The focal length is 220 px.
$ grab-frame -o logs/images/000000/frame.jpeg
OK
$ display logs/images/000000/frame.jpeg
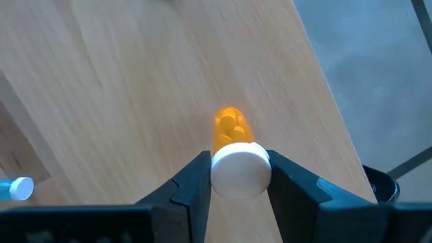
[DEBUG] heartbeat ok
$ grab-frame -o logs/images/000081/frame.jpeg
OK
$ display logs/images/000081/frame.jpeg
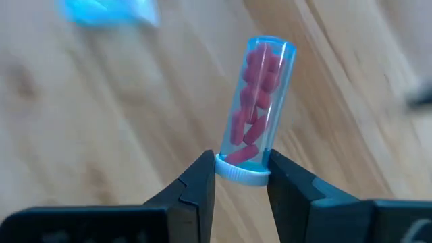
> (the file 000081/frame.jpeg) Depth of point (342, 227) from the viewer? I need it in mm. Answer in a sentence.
The depth is 46 mm.
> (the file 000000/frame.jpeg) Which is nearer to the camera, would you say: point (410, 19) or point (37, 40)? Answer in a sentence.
The nearer one is point (37, 40).
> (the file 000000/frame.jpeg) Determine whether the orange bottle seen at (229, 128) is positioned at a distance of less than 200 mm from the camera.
Yes.
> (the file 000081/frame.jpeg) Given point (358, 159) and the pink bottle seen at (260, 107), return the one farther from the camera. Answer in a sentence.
It's point (358, 159).
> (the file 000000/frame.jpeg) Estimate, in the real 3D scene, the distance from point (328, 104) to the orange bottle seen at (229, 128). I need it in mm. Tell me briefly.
Estimated: 94 mm.
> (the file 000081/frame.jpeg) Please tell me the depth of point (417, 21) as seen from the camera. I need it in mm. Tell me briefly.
Close to 167 mm.
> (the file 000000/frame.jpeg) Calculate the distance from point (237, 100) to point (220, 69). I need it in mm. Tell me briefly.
Looks like 25 mm.
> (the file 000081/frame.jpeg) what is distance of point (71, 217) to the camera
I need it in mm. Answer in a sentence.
It's about 34 mm away.
